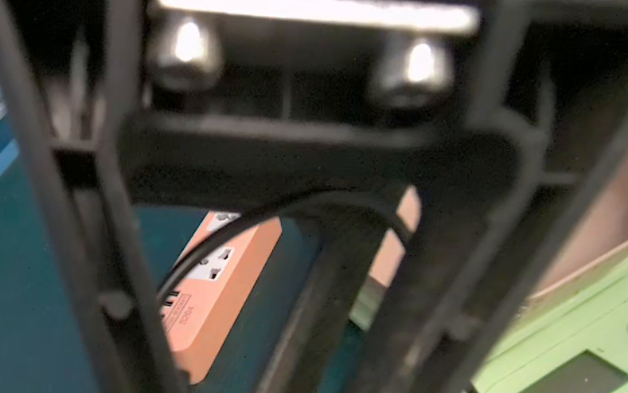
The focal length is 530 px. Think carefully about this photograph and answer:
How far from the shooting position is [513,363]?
29.1 centimetres

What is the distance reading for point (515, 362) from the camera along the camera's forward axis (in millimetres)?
291

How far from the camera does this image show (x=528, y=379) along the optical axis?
28.3cm

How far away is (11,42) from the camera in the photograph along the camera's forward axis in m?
0.048

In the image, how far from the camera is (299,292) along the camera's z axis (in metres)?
0.094

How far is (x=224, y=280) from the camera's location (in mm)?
342

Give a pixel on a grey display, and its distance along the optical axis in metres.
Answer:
(566, 391), 0.277 metres
